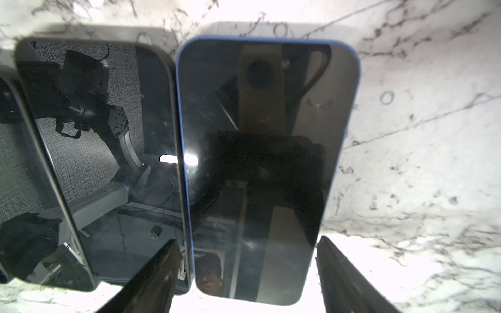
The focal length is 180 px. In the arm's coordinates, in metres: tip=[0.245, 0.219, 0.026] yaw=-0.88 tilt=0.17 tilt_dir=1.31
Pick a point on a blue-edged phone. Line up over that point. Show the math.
Blue-edged phone: at (257, 162)
Spot straight below the gripper: (242, 241)
Offset right in the image ≈ 0.007 m
Offset up in the image ≈ 0.046 m
Image right, in the arm's axes = (cos(yaw), sin(yaw)) = (cos(-0.88), sin(-0.88)) = (0.637, -0.771)
Image up, in the arm's axes = (-sin(yaw), cos(yaw)) = (0.771, 0.637)
Move = offset right × image right + offset up × image up = 0.007 × (0.637, -0.771) + 0.046 × (0.771, 0.637) = (0.040, 0.024) m
New position = tip + move = (0.245, 0.219) + (0.040, 0.024) = (0.285, 0.243) m
Distance to move = √(0.040² + 0.024²) = 0.047 m
Lined up before moving (within 0.02 m)? 0.047 ≥ 0.02, so no
